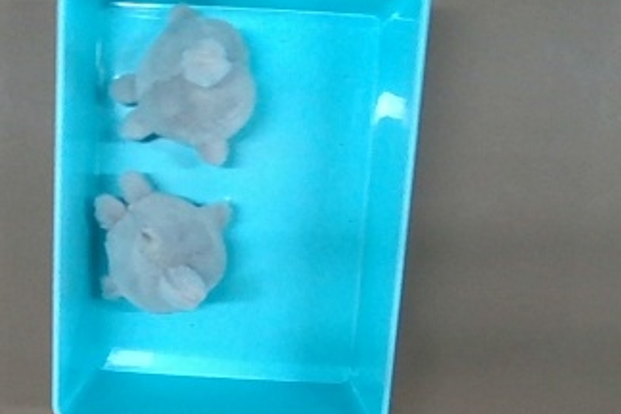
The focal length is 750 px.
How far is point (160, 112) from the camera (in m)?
0.541
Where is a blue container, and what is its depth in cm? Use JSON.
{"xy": [284, 353], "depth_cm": 63.0}
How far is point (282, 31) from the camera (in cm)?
58.0
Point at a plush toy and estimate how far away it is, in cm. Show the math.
Pixel: (192, 89)
Endpoints: (166, 137), (213, 20)
Apparent span = √((213 - 166)² + (137 - 20)²) = 126 px
Real span ≈ 8.9 cm
Distance from the camera = focal length × real span / apparent span = 750 × 8.9 / 126 = 53.0 cm
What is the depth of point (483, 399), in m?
0.636
